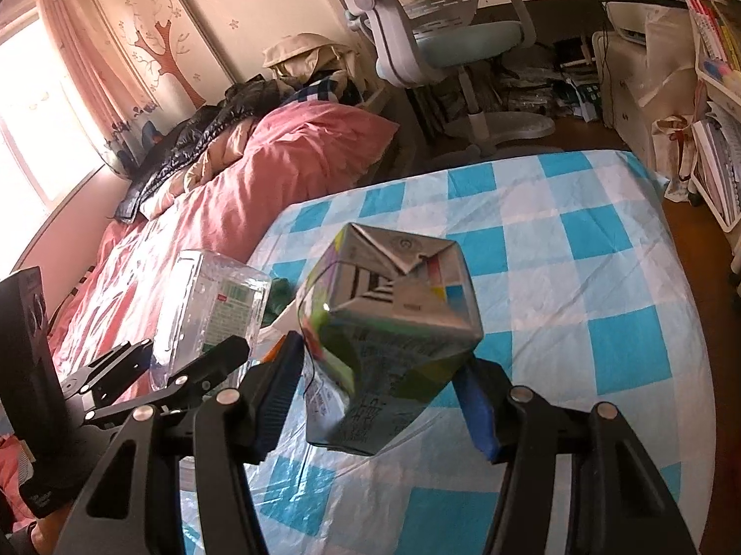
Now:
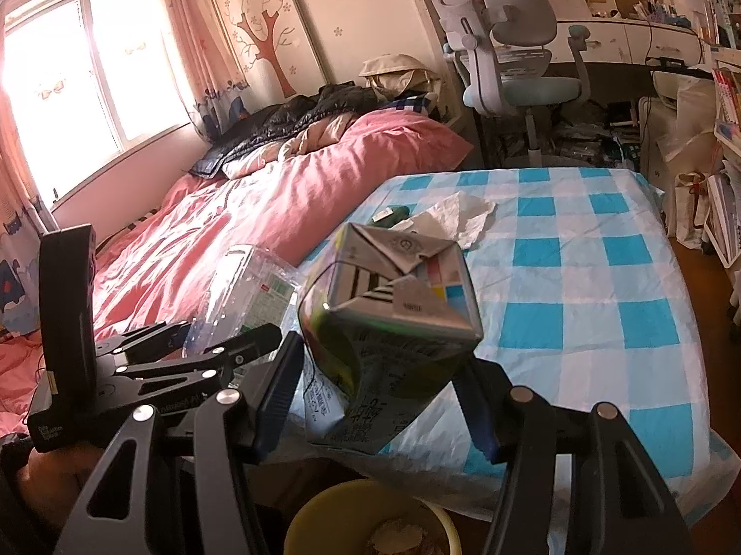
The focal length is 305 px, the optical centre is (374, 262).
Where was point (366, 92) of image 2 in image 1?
[266, 88]
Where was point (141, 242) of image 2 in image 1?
[82, 311]
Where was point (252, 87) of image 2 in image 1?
[162, 105]
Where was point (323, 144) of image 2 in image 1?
[228, 162]
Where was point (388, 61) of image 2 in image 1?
[288, 45]
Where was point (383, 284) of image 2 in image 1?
moved
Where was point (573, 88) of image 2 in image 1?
[513, 34]
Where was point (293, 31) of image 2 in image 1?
[188, 37]
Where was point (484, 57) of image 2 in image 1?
[388, 16]
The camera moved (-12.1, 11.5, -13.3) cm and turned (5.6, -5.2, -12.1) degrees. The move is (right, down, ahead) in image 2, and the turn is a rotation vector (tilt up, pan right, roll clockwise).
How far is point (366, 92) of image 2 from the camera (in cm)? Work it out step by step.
In image 1: (266, 88)
Lens distortion: too large to triangulate
Depth ≈ 102.2 cm
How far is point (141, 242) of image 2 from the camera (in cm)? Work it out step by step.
In image 1: (82, 311)
Lens distortion: too large to triangulate
Depth ≈ 95.2 cm
